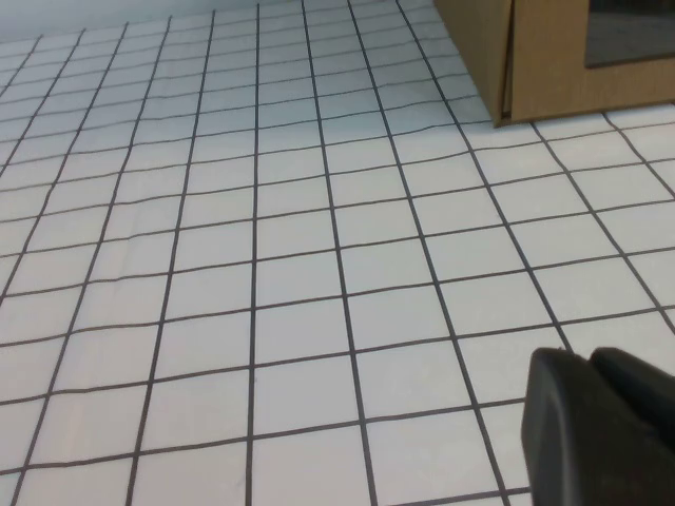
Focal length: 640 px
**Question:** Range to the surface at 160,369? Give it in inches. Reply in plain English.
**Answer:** Estimated at 9.9 in.

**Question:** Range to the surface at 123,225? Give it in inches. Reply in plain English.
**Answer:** Estimated at 13.0 in.

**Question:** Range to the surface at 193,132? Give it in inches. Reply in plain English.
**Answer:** Estimated at 15.8 in.

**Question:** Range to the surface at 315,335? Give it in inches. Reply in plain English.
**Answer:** Estimated at 10.1 in.

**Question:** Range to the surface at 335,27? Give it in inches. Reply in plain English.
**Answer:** Estimated at 20.3 in.

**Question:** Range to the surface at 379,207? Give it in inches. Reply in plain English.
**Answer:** Estimated at 12.6 in.

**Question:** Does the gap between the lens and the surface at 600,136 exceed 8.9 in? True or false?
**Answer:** True.

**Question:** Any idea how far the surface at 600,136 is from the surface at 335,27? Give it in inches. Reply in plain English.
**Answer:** Around 9.7 in.

